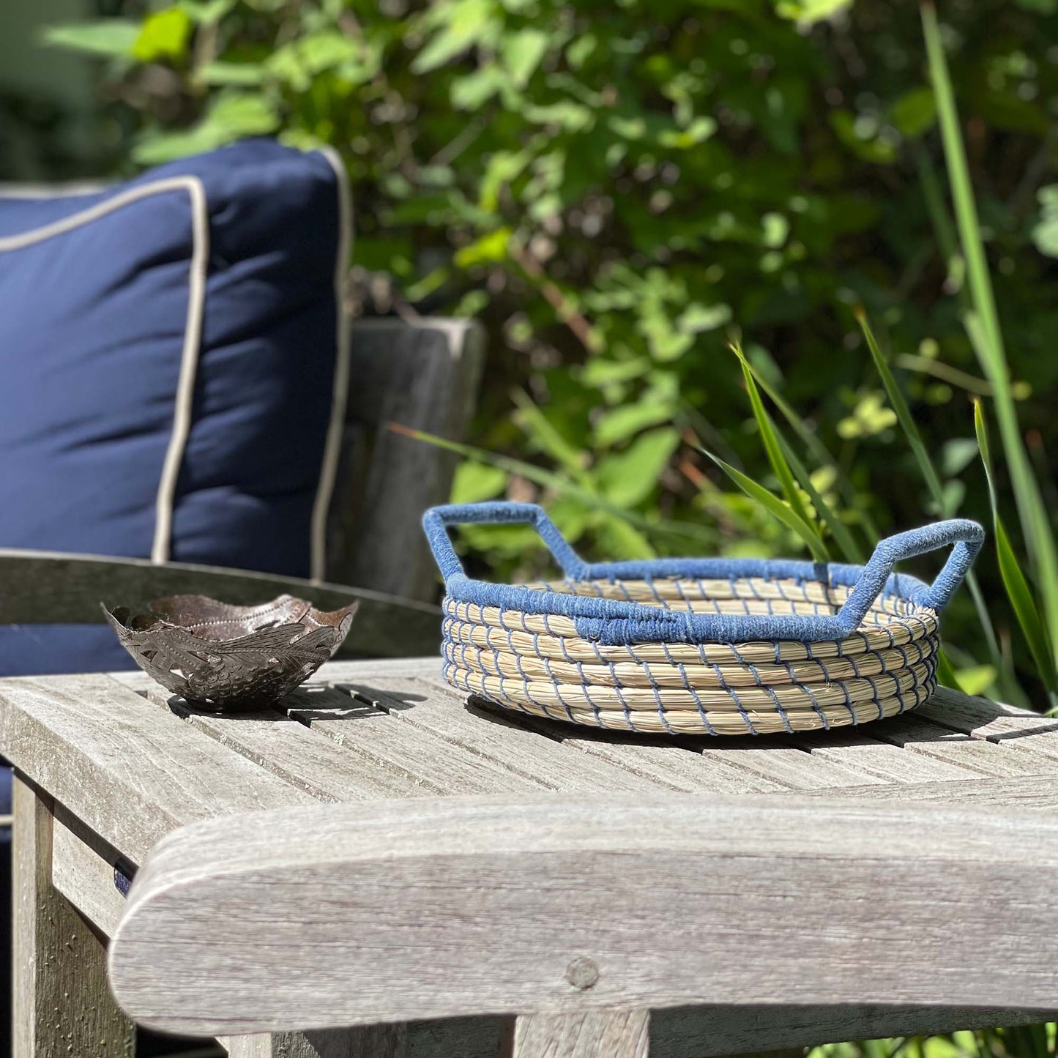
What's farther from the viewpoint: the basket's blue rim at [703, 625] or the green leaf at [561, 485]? The green leaf
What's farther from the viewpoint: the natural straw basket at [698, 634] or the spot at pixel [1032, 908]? The natural straw basket at [698, 634]
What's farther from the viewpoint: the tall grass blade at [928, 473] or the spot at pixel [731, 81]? The spot at pixel [731, 81]
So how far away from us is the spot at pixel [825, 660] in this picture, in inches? Roughly 50.8 inches
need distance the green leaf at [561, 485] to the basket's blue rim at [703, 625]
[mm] Roughly 392 millimetres
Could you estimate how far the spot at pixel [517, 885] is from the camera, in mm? Roughly 1041 millimetres
